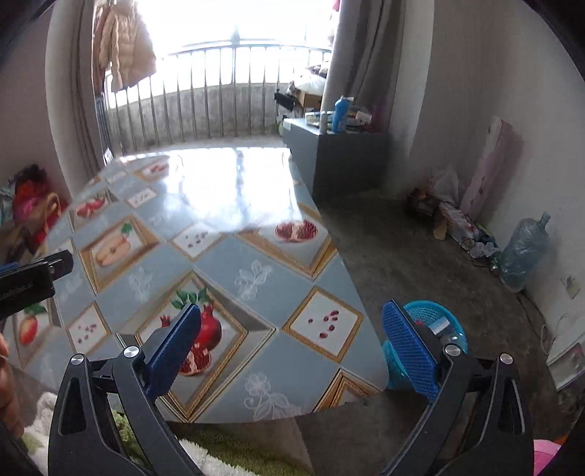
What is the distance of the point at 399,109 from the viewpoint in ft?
3.762

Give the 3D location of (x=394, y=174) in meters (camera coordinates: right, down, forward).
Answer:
(0.690, -0.449, 1.331)

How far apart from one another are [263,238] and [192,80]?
231.8cm

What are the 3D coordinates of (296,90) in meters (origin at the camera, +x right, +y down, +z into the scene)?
(0.052, -1.233, 1.541)

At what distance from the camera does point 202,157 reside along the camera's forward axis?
529 millimetres

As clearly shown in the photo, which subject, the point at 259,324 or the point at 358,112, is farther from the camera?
the point at 358,112

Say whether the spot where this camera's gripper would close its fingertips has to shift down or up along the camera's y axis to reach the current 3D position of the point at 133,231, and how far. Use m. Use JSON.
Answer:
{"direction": "up", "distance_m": 0.054}

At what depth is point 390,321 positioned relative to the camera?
0.335ft

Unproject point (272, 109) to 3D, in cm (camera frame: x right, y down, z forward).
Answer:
(-18.5, -141.8, 210.5)

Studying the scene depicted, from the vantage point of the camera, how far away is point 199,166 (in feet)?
1.600

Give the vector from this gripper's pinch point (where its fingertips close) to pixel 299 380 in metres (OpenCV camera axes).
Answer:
(0.007, 0.087, 0.046)

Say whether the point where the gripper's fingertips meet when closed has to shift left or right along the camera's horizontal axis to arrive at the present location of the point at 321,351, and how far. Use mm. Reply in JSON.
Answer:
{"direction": "right", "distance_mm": 30}

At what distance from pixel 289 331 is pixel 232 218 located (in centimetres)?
20.4

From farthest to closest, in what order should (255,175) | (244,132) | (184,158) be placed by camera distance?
1. (244,132)
2. (184,158)
3. (255,175)

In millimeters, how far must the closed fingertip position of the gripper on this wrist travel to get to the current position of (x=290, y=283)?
131

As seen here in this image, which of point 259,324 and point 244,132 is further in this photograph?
point 244,132

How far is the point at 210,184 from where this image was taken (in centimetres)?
42.2

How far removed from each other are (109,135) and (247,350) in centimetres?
210.4

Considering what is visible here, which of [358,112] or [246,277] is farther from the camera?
[358,112]

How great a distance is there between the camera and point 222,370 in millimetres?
177

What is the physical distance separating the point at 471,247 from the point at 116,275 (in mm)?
1475

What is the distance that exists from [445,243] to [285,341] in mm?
1240

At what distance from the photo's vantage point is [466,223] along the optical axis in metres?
1.037

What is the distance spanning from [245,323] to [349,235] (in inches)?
36.24

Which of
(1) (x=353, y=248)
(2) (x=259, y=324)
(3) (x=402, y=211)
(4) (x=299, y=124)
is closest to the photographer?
(2) (x=259, y=324)

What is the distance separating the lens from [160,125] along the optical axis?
1896 millimetres

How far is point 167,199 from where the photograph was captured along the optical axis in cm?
38.2
